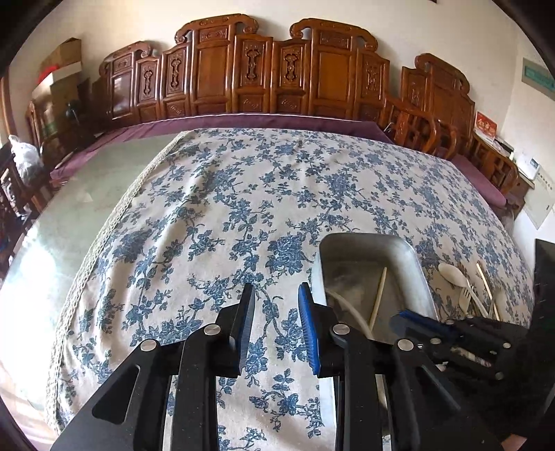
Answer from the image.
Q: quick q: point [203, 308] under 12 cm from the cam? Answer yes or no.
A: No
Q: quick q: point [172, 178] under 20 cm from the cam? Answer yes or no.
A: No
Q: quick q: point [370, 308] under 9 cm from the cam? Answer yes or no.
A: No
